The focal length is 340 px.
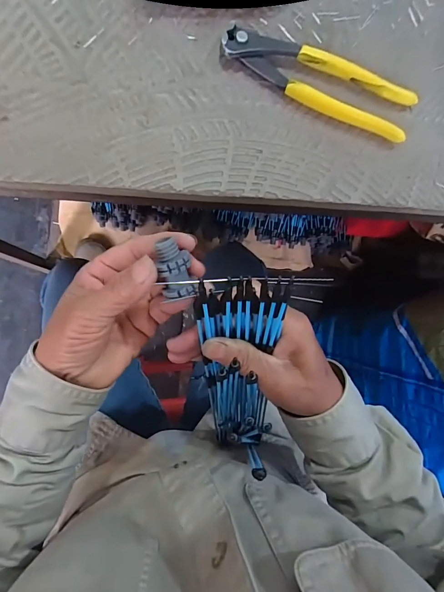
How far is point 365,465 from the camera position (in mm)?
268

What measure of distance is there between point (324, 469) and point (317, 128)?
11.09 inches

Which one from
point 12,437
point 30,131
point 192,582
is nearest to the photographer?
point 192,582

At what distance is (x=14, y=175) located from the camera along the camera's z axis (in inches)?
10.35

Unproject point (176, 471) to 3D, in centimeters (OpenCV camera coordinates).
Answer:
(-3.6, 13.9, 27.3)

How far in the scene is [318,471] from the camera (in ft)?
0.931

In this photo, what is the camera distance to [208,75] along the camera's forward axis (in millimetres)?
285

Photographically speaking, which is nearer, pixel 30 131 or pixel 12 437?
pixel 12 437

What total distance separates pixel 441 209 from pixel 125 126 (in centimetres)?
26.9

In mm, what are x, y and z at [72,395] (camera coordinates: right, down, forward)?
(-98, 65, 225)

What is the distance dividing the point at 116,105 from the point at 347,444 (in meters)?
0.317

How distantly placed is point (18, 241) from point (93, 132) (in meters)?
0.850

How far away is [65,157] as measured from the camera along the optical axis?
267mm

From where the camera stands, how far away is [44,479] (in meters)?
0.234

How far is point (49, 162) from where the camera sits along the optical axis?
266 millimetres

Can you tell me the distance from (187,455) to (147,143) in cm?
30.9

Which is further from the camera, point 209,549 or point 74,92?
point 74,92

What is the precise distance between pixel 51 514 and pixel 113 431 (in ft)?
0.542

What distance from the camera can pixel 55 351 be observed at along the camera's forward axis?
0.726ft

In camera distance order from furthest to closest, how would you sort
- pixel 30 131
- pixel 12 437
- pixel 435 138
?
pixel 435 138 > pixel 30 131 > pixel 12 437

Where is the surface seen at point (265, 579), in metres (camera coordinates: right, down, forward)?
(0.024, 0.158, 0.192)

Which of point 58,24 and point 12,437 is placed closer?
point 12,437

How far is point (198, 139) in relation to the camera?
0.915ft
